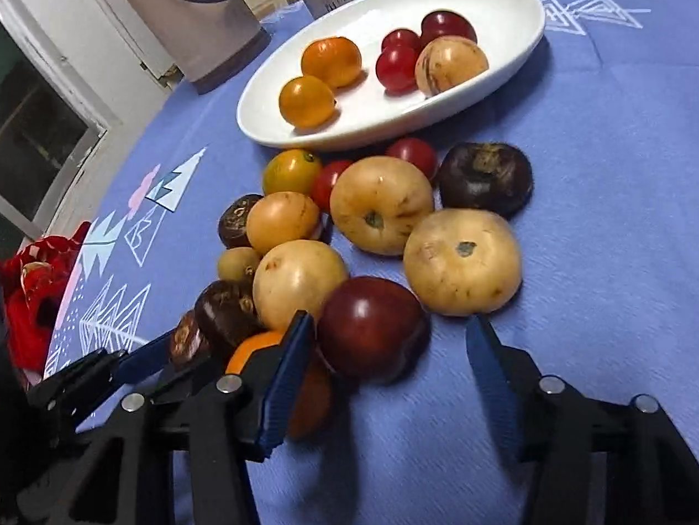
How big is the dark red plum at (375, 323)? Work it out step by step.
Actual span: about 3.8 cm
Opposite edges: (353, 379), (392, 281)
Span in the image = sqrt((392 - 353)^2 + (379 - 281)^2) = 105 px
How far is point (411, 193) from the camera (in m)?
0.14
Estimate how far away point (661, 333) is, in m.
0.10
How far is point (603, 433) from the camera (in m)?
0.05
